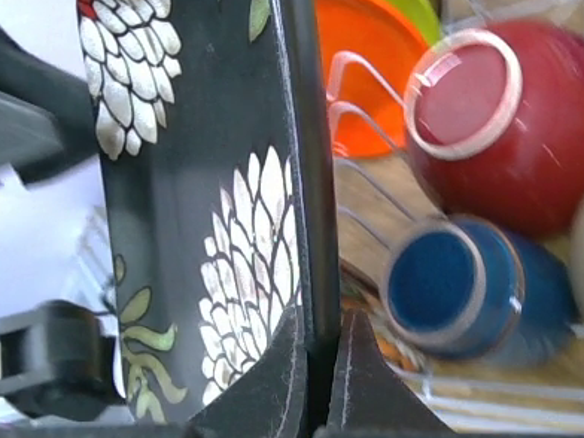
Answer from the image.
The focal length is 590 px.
Which one is closer to the lens, the spot at pixel (353, 224) or the spot at pixel (255, 36), in this image? Answer in JSON.

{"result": "spot at pixel (255, 36)"}

I want to know how far the spot at pixel (353, 224) is from the spot at pixel (255, 36). [inches] Answer in JSON.

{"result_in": 11}

The spot at pixel (389, 234) vs the spot at pixel (477, 0): is the first one nearer the camera? Answer in JSON.

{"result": false}

Please determine whether the spot at pixel (198, 113) is closer to the camera than the spot at pixel (356, 78). Answer in JSON.

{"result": true}

Find the distance between the spot at pixel (201, 106) and the spot at pixel (389, 234). [inches] Answer in JSON.

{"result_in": 9}

